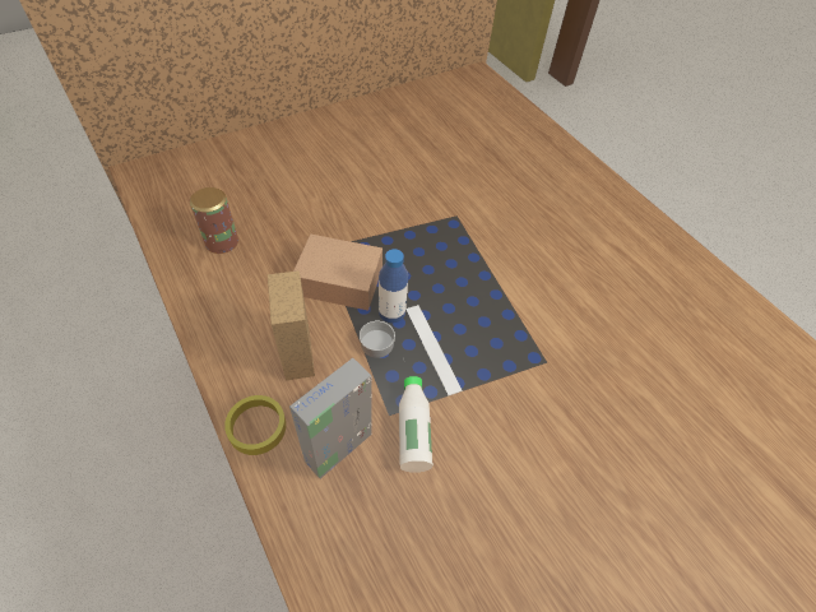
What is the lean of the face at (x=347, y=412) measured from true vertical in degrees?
0
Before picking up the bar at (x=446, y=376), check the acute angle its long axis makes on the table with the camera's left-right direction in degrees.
68
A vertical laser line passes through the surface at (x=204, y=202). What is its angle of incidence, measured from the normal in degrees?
1
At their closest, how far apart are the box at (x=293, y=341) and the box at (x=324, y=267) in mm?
70
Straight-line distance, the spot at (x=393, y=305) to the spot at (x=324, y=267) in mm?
151
